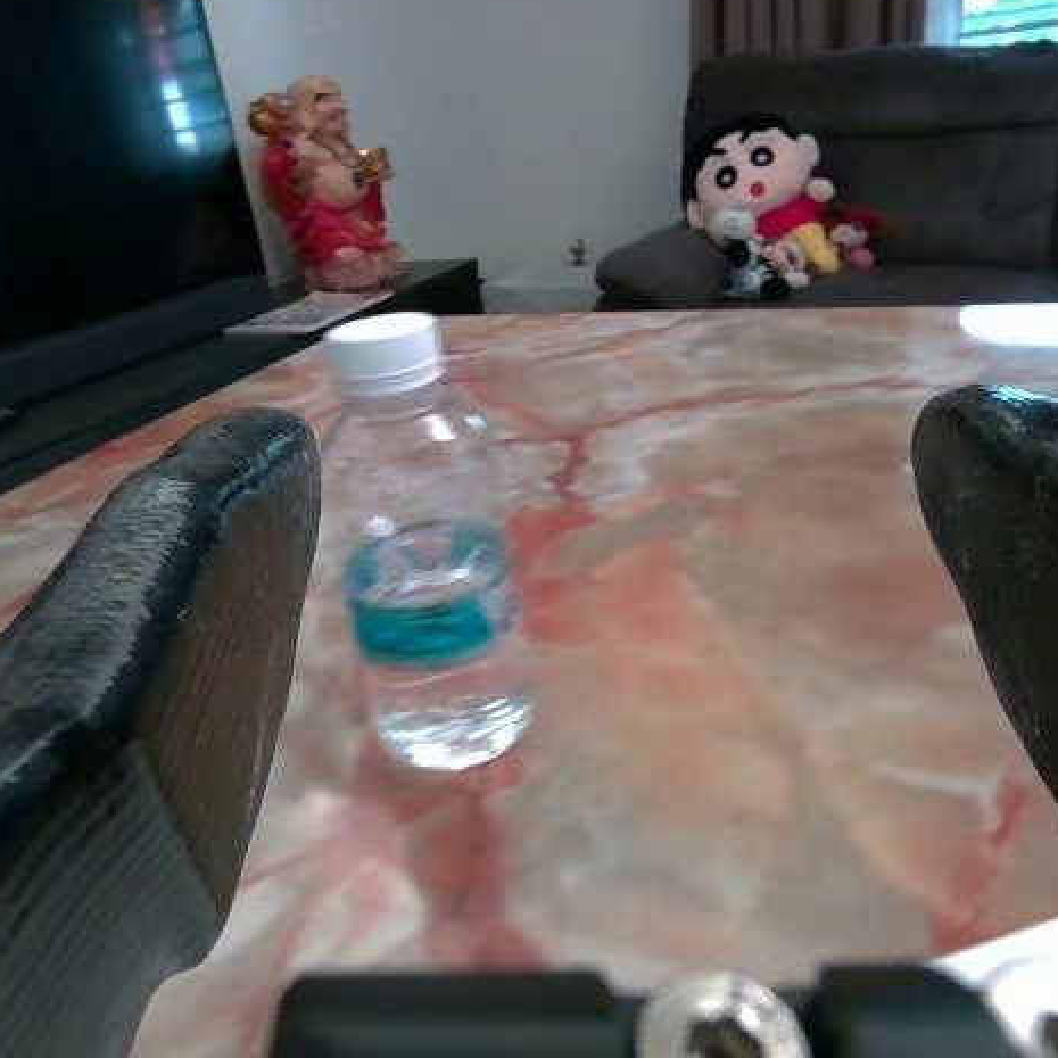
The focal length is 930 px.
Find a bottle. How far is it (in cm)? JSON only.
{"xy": [410, 465], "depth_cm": 25.0}
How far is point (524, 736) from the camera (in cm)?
29.7
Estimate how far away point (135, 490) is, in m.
0.07
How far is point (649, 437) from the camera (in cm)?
52.1
